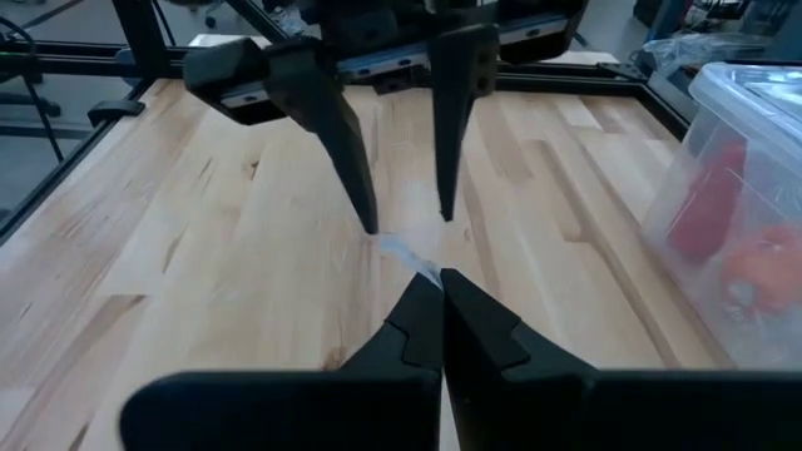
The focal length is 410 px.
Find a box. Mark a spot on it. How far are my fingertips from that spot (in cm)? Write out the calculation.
Where the fingertips would meet: pixel (438, 293), depth ≈ 10.9 cm
Box: pixel (722, 223), depth ≈ 31.2 cm
Ahead = object depth − fingertip depth = 31.2 − 10.9 = 20.3 cm
Right of the fingertips ≈ 24.0 cm
Down from the fingertips ≈ -1.9 cm
Total distance = √(ahead² + right² + down²) = √(20.3² + 24.0² + (-1.9)²) = 31.5 cm
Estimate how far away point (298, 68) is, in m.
0.179
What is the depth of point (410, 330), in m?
0.071
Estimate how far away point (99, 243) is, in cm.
34.8
